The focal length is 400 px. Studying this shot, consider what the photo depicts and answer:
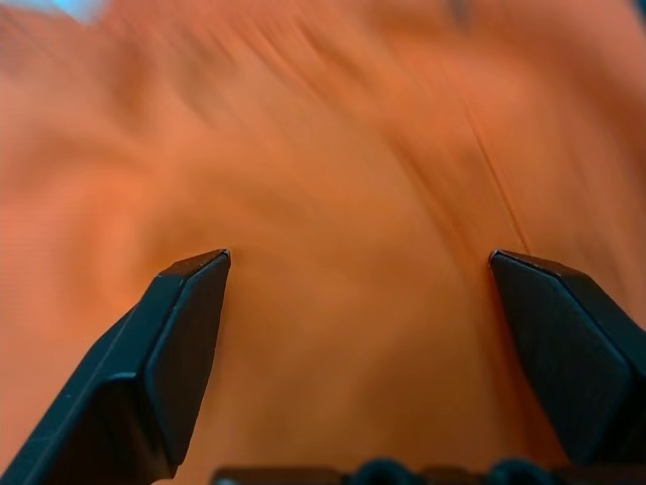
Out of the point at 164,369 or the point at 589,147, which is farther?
the point at 589,147

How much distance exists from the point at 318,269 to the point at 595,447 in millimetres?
68

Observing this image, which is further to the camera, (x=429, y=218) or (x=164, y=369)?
(x=429, y=218)

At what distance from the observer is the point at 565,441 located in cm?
7.4

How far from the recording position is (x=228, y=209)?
0.104m

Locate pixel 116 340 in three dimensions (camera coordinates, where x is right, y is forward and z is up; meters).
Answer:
(-0.034, 0.064, -0.015)

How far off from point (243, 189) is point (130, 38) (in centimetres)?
6.9

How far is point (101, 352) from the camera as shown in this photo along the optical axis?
2.46 inches

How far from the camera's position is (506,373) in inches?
3.81

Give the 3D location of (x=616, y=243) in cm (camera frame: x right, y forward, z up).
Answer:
(7.7, 10.3, 0.1)

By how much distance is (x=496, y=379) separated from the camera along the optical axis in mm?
96

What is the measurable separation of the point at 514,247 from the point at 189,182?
8.6cm

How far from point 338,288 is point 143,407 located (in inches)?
2.11

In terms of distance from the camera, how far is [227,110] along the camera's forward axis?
111 millimetres

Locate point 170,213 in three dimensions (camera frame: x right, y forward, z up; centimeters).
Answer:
(-4.0, 10.4, 0.8)

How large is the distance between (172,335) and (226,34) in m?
0.100

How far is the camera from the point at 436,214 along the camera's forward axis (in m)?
0.104

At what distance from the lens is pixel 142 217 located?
0.343ft

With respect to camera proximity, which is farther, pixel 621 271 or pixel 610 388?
pixel 621 271

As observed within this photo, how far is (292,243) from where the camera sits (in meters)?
0.107

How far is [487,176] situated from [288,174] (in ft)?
0.174
